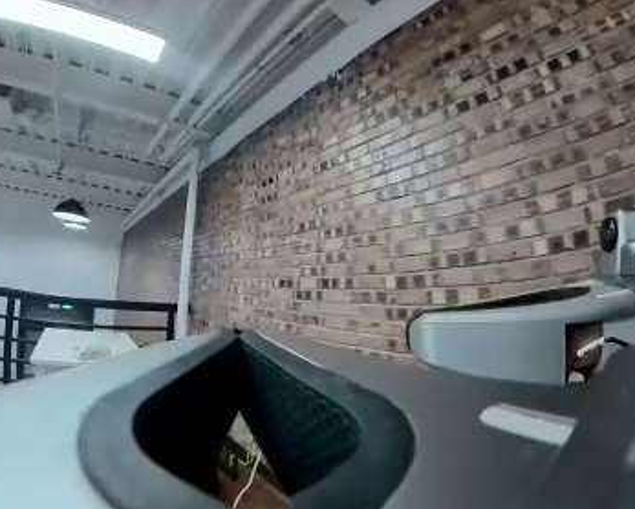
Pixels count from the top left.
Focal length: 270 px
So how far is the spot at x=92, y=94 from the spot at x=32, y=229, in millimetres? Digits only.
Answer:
4163
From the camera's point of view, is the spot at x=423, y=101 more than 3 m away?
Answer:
no
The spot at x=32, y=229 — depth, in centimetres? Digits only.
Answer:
352
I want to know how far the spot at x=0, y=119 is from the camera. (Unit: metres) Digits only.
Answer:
1.38
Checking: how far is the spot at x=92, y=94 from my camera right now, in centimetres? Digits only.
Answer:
157
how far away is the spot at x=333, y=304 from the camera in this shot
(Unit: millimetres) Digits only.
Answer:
1356
